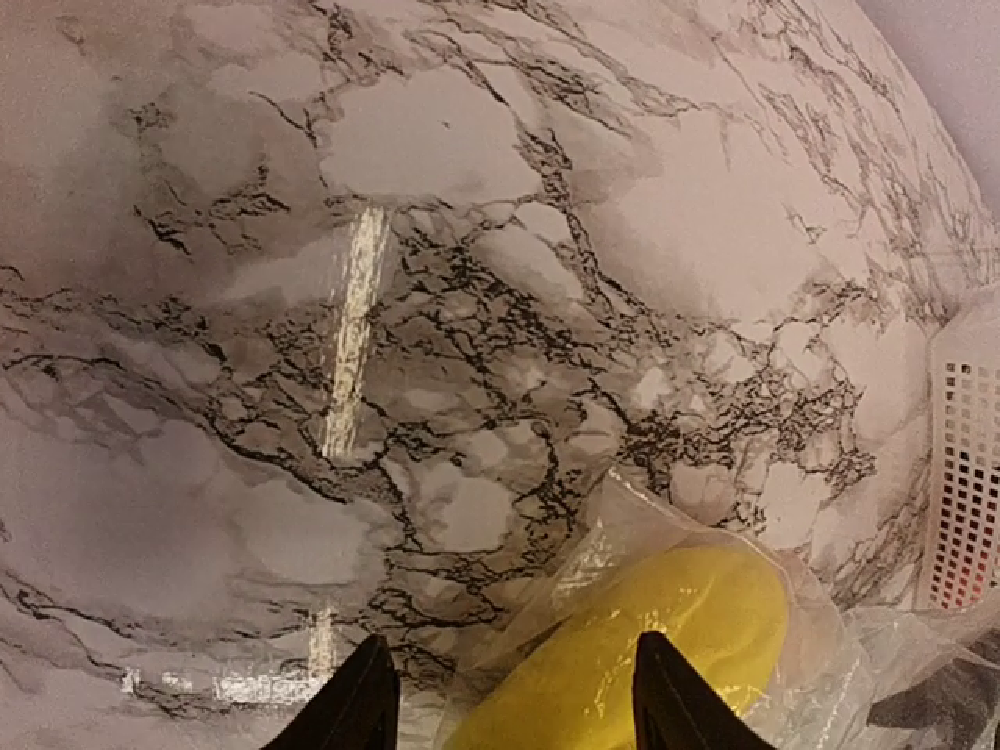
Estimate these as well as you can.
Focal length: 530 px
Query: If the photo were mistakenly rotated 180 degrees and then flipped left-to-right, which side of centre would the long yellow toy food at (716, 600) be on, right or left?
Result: Right
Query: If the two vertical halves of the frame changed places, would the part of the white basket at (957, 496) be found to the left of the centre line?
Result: Yes
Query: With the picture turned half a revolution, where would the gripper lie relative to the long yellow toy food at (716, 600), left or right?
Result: Right
